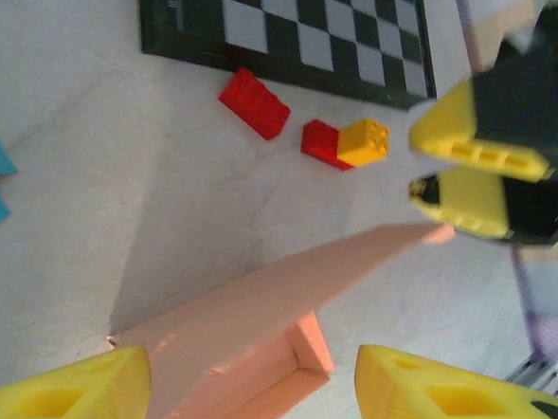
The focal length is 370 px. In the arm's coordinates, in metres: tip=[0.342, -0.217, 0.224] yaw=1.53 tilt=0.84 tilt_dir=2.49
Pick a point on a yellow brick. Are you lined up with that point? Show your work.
Yellow brick: pixel (363, 140)
Spot straight below the gripper: (93, 325)
Error right in the image ≈ 0.216 m
Error up in the image ≈ 0.165 m
Image right, in the arm's axes = (cos(yaw), sin(yaw)) = (cos(1.53), sin(1.53)) = (0.041, 0.999)
Image up, in the arm's axes = (-sin(yaw), cos(yaw)) = (-0.999, 0.041)
Move = error right × image right + error up × image up = 0.216 × (0.041, 0.999) + 0.165 × (-0.999, 0.041) = (-0.156, 0.223) m
New position = tip + move = (0.342, -0.217) + (-0.156, 0.223) = (0.186, 0.006) m
Length of the move = √((-0.156)² + 0.223²) = 0.272 m
Lined up (within 0.02 m)? 0.272 ≥ 0.02, so no
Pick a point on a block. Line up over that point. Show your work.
Block: pixel (245, 95)
Spot straight below the gripper: (93, 325)
Error right in the image ≈ 0.106 m
Error up in the image ≈ 0.194 m
Image right, in the arm's axes = (cos(yaw), sin(yaw)) = (cos(1.53), sin(1.53)) = (0.041, 0.999)
Image up, in the arm's axes = (-sin(yaw), cos(yaw)) = (-0.999, 0.041)
Move = error right × image right + error up × image up = 0.106 × (0.041, 0.999) + 0.194 × (-0.999, 0.041) = (-0.189, 0.114) m
New position = tip + move = (0.342, -0.217) + (-0.189, 0.114) = (0.153, -0.103) m
Length of the move = √((-0.189)² + 0.114²) = 0.221 m
Lined up to begin with (within 0.02 m)? 0.221 ≥ 0.02, so no
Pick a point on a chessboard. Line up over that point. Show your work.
Chessboard: pixel (361, 47)
Spot straight below the gripper: (93, 325)
Error right in the image ≈ 0.236 m
Error up in the image ≈ 0.279 m
Image right, in the arm's axes = (cos(yaw), sin(yaw)) = (cos(1.53), sin(1.53)) = (0.041, 0.999)
Image up, in the arm's axes = (-sin(yaw), cos(yaw)) = (-0.999, 0.041)
Move = error right × image right + error up × image up = 0.236 × (0.041, 0.999) + 0.279 × (-0.999, 0.041) = (-0.269, 0.247) m
New position = tip + move = (0.342, -0.217) + (-0.269, 0.247) = (0.073, 0.030) m
Length of the move = √((-0.269)² + 0.247²) = 0.365 m
Lined up to begin with (within 0.02 m)? 0.365 ≥ 0.02, so no
